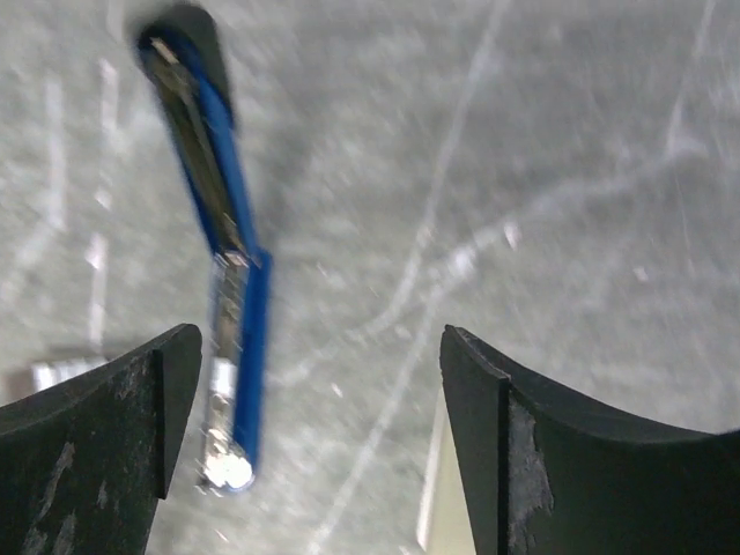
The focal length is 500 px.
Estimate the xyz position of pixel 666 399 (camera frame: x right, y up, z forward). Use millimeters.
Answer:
(172, -71, 302)

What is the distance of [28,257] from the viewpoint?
319 mm

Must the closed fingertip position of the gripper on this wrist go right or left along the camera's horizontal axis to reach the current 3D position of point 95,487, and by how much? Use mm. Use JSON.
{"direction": "left", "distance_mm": 33}

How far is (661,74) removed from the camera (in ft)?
0.972

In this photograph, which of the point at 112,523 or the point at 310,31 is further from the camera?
the point at 310,31

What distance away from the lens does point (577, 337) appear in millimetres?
304

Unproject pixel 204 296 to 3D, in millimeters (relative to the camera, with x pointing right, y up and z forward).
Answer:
(-106, -12, 314)

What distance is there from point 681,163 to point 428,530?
0.264 metres

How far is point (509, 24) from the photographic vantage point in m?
0.299

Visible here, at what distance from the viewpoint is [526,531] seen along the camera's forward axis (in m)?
0.085

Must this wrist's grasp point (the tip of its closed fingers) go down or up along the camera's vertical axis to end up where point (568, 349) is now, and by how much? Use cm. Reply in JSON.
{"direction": "down", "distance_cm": 2.5}

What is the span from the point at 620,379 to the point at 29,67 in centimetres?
42.2

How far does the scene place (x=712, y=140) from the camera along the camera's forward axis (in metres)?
0.296

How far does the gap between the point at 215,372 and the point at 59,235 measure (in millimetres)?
146

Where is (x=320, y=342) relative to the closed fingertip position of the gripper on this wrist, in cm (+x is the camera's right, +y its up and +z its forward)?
(-1.6, -2.3, 16.3)

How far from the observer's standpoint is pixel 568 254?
11.90 inches

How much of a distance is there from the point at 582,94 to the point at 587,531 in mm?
286

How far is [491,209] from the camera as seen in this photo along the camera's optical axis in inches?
11.95

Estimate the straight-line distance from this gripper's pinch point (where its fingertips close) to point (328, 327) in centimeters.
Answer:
16.3

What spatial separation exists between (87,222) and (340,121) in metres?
0.178

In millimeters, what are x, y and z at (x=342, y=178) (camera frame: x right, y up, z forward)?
(-17, 61, 307)

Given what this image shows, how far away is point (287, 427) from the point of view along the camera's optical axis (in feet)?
1.031
